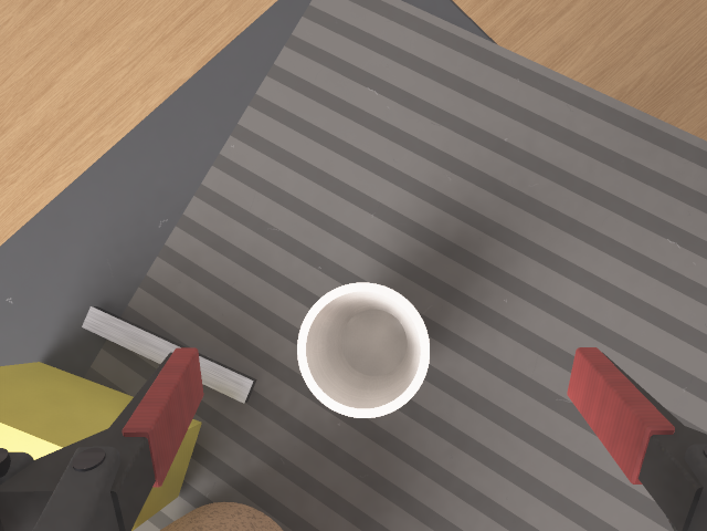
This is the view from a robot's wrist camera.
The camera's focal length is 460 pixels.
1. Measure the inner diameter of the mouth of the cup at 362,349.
About 40 mm.
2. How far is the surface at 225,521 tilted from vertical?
About 5°.
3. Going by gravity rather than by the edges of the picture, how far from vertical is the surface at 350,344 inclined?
About 90°.
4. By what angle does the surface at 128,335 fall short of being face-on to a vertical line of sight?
About 0°.
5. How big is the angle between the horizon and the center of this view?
About 80°.
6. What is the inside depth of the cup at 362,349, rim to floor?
About 44 mm.
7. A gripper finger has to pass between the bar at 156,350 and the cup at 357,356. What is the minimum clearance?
About 40 mm.
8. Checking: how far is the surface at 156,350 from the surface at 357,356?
About 96 mm.
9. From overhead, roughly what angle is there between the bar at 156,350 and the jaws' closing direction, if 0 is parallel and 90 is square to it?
About 22°.
